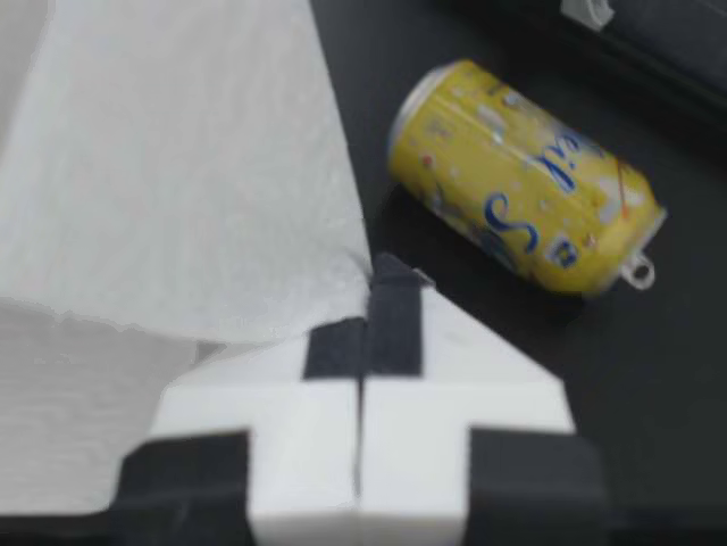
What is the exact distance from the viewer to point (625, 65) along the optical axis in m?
0.45

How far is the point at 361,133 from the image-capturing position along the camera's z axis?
0.39 m

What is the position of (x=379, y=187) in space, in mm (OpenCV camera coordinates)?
(10, -49, 370)

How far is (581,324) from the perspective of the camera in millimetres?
341

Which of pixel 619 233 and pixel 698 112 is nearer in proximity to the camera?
pixel 619 233

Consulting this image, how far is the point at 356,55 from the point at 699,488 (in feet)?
0.95

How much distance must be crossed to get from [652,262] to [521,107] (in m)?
0.12

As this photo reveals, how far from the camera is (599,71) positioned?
45.1 centimetres

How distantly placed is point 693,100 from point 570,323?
0.633ft

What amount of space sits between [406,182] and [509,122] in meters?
0.06

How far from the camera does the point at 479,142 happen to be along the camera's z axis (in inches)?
12.36

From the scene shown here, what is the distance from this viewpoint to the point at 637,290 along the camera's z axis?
0.36 meters

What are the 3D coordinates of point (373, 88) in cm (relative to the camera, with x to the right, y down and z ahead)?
(0.7, -11.1, 41.2)

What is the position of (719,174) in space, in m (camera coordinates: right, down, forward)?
(0.207, -0.063, 0.417)

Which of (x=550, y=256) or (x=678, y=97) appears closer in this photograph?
(x=550, y=256)

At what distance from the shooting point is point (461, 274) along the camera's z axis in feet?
1.14

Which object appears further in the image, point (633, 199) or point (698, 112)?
point (698, 112)

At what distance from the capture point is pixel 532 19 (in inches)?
18.12

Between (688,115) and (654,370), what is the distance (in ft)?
0.62

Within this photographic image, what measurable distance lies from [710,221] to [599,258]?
0.433ft

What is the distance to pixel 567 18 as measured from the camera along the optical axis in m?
0.45
